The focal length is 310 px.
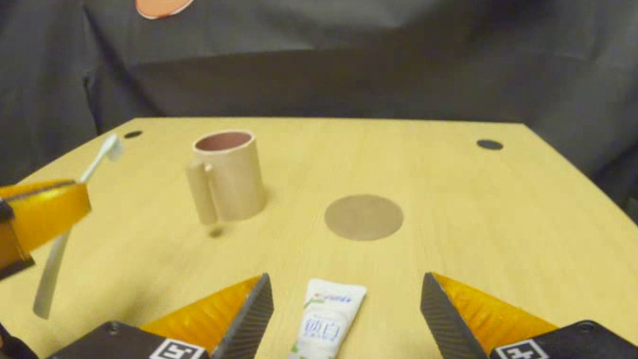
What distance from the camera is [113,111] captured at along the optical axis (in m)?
0.96

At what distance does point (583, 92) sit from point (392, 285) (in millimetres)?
656

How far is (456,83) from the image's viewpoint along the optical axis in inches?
23.89

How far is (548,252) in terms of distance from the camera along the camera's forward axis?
0.26m

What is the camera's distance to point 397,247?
1.030 feet

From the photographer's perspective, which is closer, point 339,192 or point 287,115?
point 339,192

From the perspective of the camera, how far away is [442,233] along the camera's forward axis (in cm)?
32.5

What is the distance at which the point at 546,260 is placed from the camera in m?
0.25

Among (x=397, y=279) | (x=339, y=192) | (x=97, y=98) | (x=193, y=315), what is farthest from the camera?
(x=97, y=98)

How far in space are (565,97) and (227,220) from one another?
2.424 feet

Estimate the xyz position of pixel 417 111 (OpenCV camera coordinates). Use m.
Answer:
(0.234, -0.182, 0.678)

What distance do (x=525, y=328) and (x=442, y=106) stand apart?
663 mm

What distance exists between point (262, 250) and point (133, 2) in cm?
103.8

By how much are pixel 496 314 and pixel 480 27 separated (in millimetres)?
653

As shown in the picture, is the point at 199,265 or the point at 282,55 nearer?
the point at 199,265

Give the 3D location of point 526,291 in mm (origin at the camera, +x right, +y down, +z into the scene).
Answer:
(191, 129, 220)

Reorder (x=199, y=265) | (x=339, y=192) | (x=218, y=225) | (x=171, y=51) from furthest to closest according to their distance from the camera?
(x=171, y=51) > (x=339, y=192) > (x=218, y=225) > (x=199, y=265)

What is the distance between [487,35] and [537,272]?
55.6 cm

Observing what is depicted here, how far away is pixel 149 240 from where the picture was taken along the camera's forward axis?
346mm

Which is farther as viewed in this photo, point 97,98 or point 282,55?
point 97,98

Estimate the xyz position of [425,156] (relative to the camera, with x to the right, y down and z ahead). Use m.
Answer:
(0.187, -0.043, 0.511)

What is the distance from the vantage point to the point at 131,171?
537 mm

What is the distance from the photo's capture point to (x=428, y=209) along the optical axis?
0.37 m
